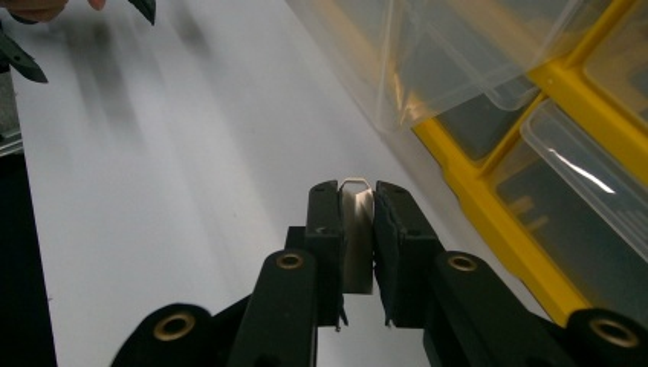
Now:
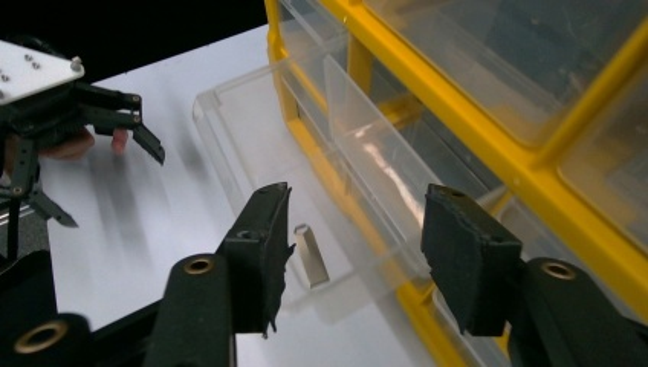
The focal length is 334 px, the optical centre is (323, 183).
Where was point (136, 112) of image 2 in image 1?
out of view
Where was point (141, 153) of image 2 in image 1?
[129, 25]
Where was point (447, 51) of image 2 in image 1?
out of view
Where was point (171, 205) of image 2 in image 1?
[166, 81]
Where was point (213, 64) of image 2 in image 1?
out of view
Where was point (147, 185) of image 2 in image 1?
[136, 60]
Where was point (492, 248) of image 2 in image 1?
on the gripper
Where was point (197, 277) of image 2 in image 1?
on the gripper
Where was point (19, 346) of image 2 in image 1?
on the gripper
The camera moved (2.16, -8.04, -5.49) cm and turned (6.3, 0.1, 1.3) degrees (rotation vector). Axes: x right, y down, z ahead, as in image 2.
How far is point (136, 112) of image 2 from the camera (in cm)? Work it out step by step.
Same point in image 1: out of view, so can't triangulate
Depth ≈ 33.6 cm
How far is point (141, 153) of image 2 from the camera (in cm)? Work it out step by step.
Same point in image 1: (129, 25)
Lens distortion: small
With the camera's turn undone = (129, 25) rotated by (-6.3, -0.1, -1.3) degrees = (134, 72)
Disparity in y = 72 - 153 = -81 px
Pixels from centre = 72 - 183 = -111 px
Depth = (focal length × move down - pixels from centre × move ahead) / disparity = (334 × (-8.04) - (-111) × (-5.49)) / (-81) = (-2685.36 - 609.39) / (-81) = -3294.75 / (-81) = 40.7 cm
